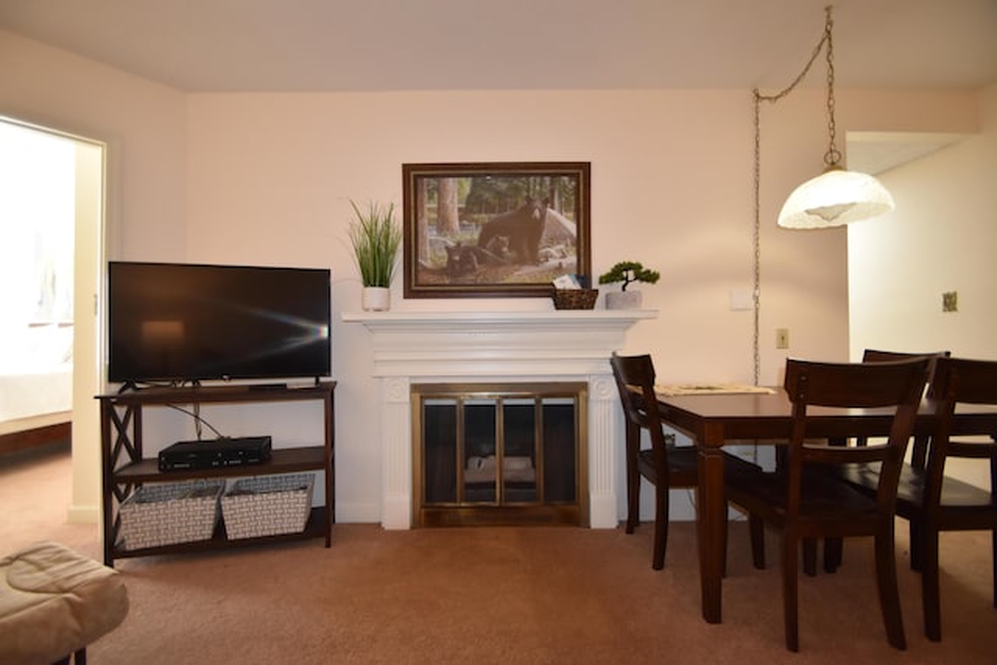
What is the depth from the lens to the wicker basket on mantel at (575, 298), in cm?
226.4
